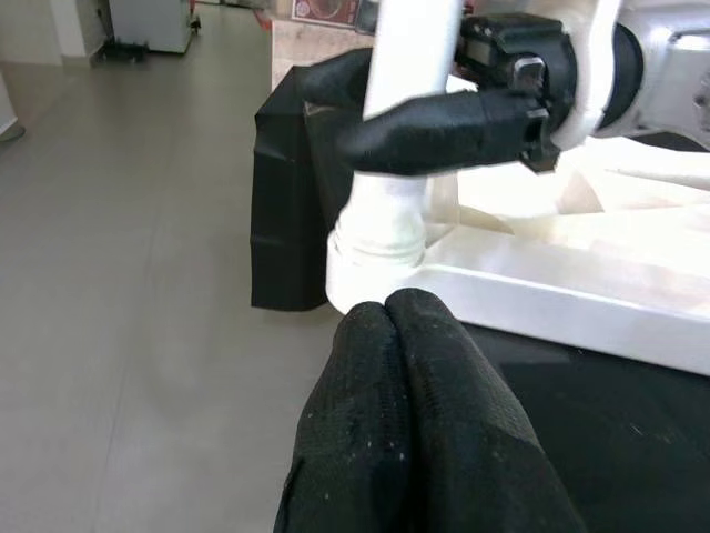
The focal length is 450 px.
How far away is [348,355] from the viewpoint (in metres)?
0.072

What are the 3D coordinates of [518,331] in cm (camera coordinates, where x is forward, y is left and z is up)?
(24.9, -8.9, -3.8)

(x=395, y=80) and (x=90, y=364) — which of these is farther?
(x=90, y=364)

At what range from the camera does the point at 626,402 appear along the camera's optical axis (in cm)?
22.5

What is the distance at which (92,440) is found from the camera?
33.15 inches

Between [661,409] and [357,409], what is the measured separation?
9.07 inches

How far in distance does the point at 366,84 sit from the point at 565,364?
178 millimetres

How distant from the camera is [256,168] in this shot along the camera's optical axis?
0.820m

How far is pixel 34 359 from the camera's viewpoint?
0.959m

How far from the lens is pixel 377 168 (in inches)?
6.21

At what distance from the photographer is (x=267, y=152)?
2.637ft

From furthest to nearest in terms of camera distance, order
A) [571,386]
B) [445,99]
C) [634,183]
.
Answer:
[634,183] > [571,386] > [445,99]

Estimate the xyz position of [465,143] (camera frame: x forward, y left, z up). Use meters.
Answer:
(0.155, -0.037, 0.041)

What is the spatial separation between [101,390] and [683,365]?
39.16 inches

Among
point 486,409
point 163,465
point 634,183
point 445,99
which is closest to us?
point 486,409

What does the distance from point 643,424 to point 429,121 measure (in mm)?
182

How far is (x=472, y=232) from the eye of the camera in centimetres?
26.3

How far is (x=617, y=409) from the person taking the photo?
8.69 inches

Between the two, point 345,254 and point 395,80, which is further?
point 345,254

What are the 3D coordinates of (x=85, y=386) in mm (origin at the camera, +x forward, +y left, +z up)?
(921, 558, -256)

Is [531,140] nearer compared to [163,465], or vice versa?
[531,140]

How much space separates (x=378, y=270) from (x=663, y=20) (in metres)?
0.158
